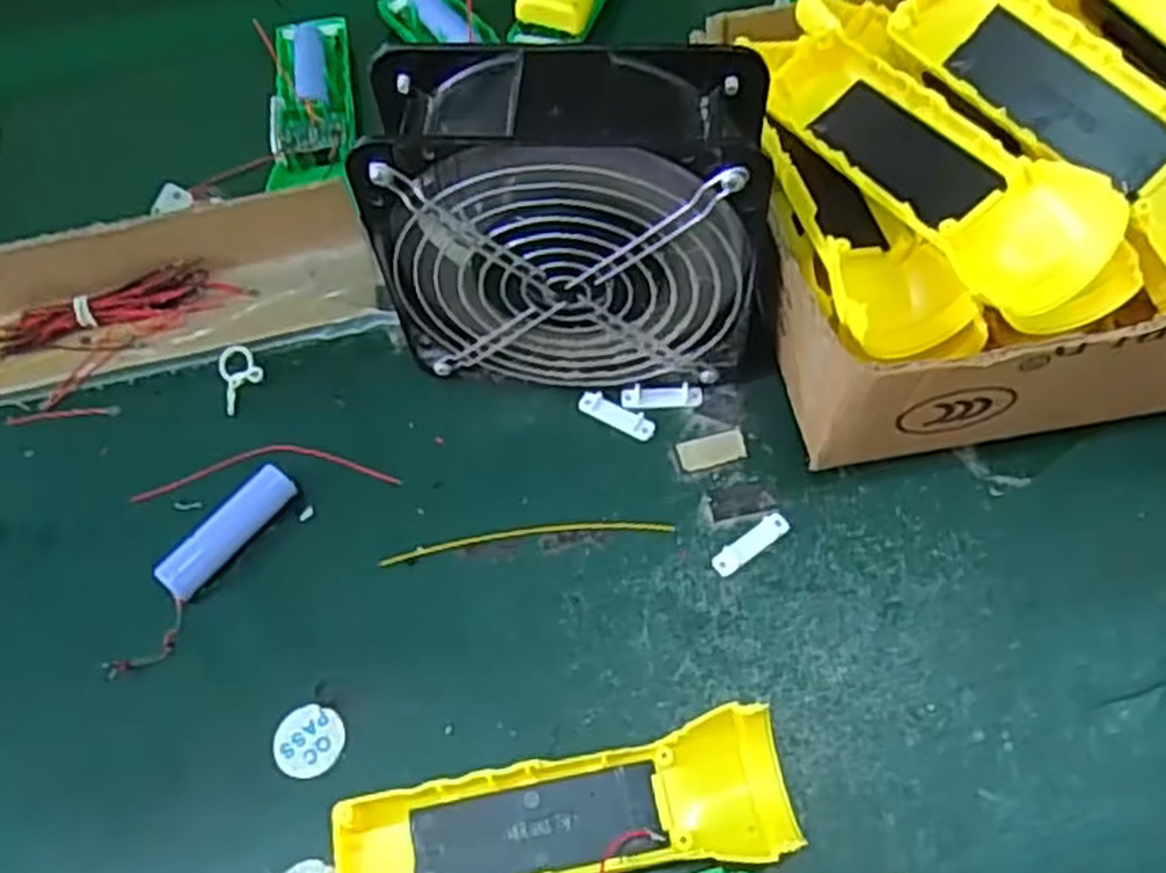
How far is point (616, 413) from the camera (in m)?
0.431
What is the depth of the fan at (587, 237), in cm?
39.3
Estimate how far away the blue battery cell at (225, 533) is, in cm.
40.7
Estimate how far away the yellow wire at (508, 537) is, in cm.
40.9
